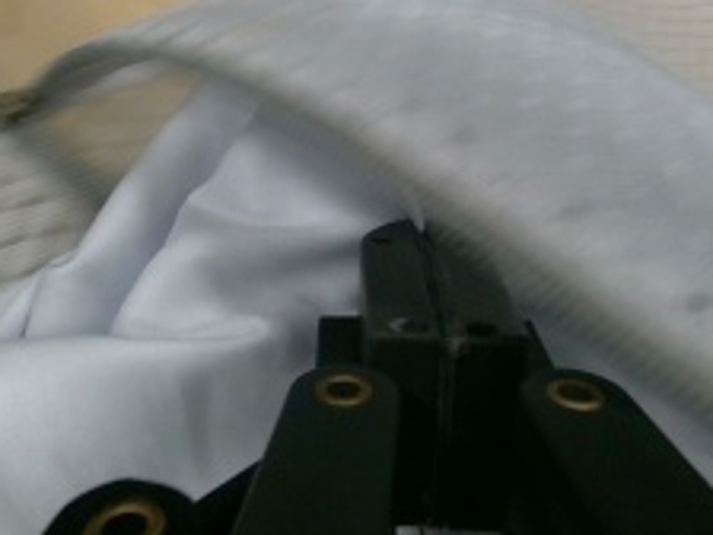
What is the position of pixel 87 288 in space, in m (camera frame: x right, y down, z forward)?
(-0.042, 0.003, 0.109)

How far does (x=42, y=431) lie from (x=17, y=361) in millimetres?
11

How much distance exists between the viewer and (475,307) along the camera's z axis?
8.1cm

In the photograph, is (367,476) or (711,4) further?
(711,4)

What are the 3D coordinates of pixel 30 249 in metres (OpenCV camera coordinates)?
(-0.057, -0.003, 0.120)

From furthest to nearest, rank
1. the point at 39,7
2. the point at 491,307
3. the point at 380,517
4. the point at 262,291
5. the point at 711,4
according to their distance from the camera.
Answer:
the point at 711,4 → the point at 39,7 → the point at 262,291 → the point at 491,307 → the point at 380,517

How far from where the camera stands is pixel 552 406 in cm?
6.8

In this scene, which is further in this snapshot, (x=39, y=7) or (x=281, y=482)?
(x=39, y=7)

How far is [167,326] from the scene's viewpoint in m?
0.103

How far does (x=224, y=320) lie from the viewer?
10.4 centimetres

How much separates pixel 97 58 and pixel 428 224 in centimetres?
9.7

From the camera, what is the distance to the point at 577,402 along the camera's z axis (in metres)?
0.071

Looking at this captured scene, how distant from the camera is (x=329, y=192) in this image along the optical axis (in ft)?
0.378

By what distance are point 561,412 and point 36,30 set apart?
0.156 metres

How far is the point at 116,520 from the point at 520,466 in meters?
0.040

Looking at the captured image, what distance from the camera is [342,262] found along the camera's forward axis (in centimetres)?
10.9

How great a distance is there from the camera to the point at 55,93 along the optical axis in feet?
0.522

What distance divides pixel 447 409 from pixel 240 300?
42mm

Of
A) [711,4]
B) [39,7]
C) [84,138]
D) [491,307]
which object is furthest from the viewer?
[711,4]

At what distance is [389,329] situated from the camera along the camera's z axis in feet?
0.253

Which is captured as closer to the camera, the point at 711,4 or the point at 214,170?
the point at 214,170

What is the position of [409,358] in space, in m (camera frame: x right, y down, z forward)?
(0.006, 0.010, 0.076)
